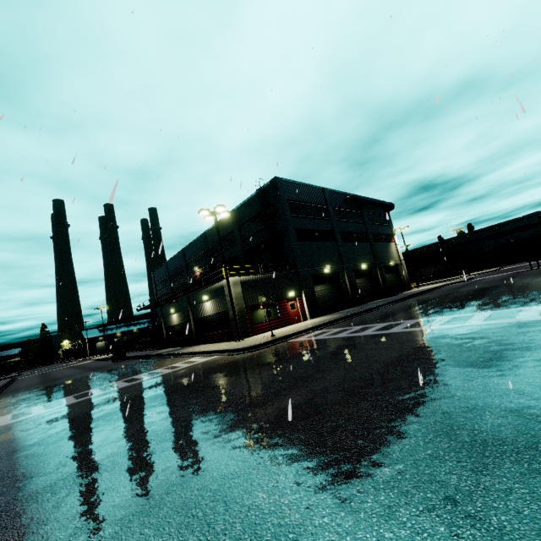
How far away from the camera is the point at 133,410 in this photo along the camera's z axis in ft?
25.6

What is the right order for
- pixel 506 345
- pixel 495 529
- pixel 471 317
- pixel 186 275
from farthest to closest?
pixel 186 275 > pixel 471 317 > pixel 506 345 > pixel 495 529

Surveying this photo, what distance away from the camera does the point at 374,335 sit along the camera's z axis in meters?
11.3

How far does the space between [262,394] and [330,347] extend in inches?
189

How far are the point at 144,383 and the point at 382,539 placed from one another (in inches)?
483

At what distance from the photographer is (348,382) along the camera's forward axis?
6.03 meters

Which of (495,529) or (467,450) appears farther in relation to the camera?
(467,450)

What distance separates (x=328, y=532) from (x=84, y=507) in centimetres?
322

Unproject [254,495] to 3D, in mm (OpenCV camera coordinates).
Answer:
(-171, 2469, 2965)

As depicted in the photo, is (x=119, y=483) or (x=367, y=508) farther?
(x=119, y=483)

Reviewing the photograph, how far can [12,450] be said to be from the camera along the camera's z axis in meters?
6.60

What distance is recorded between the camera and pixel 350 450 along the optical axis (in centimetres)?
342

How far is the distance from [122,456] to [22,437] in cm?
534

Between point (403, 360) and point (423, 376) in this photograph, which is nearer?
point (423, 376)

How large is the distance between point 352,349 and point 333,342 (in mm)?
2308

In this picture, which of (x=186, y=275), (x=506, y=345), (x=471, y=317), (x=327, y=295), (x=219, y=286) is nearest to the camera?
(x=506, y=345)

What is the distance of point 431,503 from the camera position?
92.7 inches

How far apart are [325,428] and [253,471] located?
129 centimetres

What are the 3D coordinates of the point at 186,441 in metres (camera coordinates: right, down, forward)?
(-1.49, 3.04, 4.80)

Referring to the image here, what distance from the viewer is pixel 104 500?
352 cm

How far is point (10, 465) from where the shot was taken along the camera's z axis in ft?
18.3

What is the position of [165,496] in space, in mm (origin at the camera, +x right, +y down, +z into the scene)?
(-1290, 2772, 3316)

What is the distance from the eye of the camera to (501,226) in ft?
232
